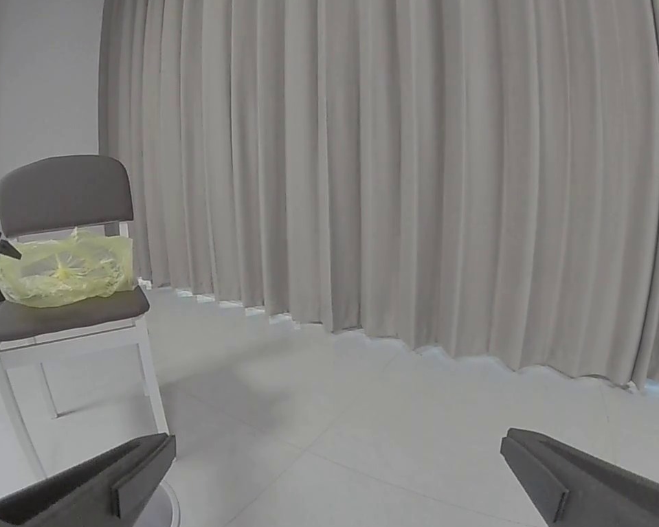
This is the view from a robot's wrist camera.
The camera sees pixel 613,77 at a depth of 0.84 meters.
Pixel 579,51 lies at roughly 0.89 meters from the camera.
The distance of pixel 579,51 from pixel 185,39 is about 2.02 meters.
The depth of pixel 207,237 is 2.07 meters.
From the lens, pixel 393,374 is about 1.23 meters away.
